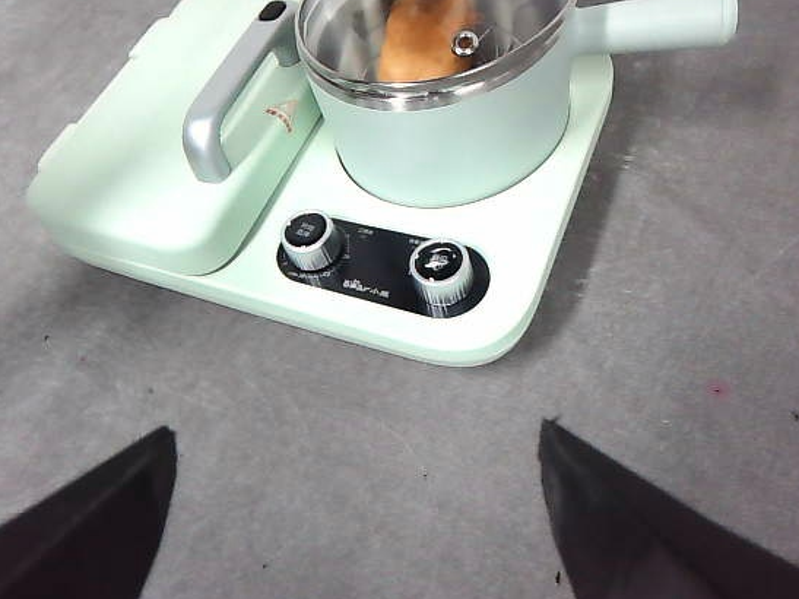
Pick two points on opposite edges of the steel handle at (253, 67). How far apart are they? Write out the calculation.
Physical size ~ 13.0 cm
Edges: (193, 168), (293, 2)
Size in the image = sqrt((293 - 193)**2 + (168 - 2)**2) = 194 px
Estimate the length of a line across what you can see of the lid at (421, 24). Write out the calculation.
Physical size ~ 15.0 cm
Edges: (297, 24), (561, 24)
Size in the image = 561 - 297 = 264 px
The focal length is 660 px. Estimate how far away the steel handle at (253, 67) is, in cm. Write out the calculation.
Distance from the camera = focal length * physical size / size in the image = 660 * 13.0 / 194 = 44.2 cm
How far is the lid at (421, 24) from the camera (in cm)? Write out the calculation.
Distance from the camera = focal length * physical size / size in the image = 660 * 15.0 / 264 = 37.5 cm
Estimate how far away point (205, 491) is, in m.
0.398
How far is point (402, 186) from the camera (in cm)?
39.5
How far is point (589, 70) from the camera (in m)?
0.430
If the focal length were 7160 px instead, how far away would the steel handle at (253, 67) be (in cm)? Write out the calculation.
Distance from the camera = focal length * physical size / size in the image = 7160 * 13.0 / 194 = 479.8 cm
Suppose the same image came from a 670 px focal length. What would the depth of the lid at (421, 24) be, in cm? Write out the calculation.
Distance from the camera = focal length * physical size / size in the image = 670 * 15.0 / 264 = 38.1 cm
